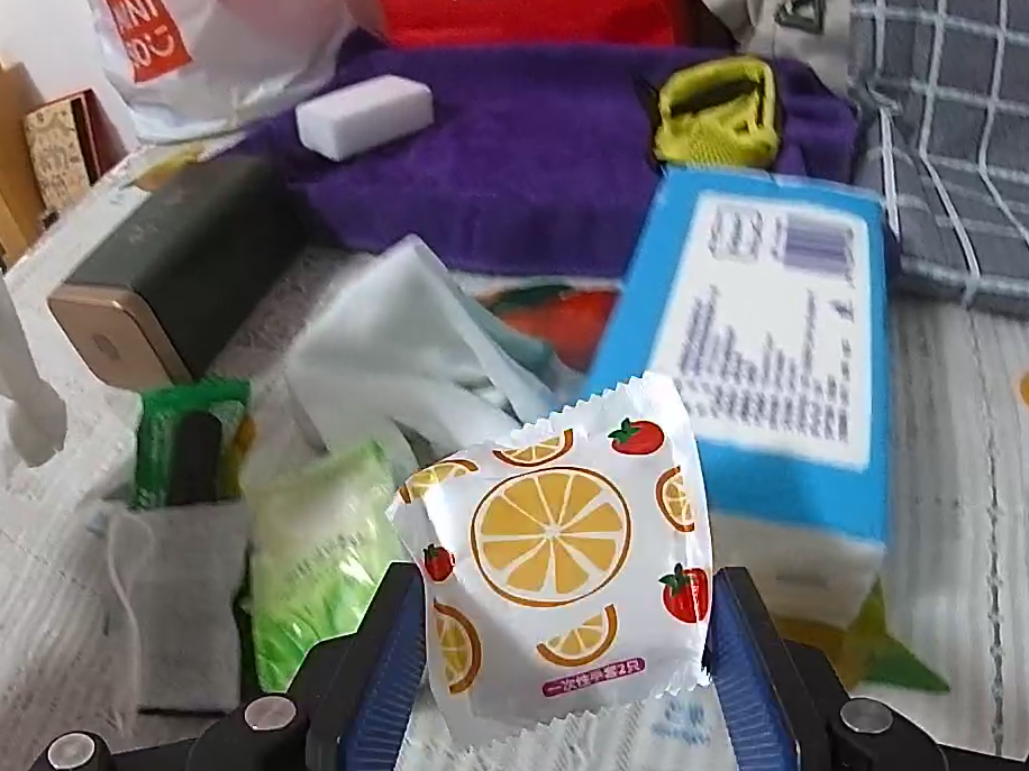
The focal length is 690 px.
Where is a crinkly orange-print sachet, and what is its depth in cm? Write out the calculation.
Location: (557, 545)
Endpoints: (526, 427), (600, 707)
Size in pixels = sqrt((600 - 526)**2 + (707 - 427)**2) = 290 px
Real size ~ 5.4 cm
Depth = focal length * real size / size in pixels = 690 * 5.4 / 290 = 12.8 cm
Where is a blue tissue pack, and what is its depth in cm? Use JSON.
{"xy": [757, 277], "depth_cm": 21.7}
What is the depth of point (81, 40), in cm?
64.9
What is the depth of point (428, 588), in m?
0.117
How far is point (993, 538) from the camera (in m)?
0.206
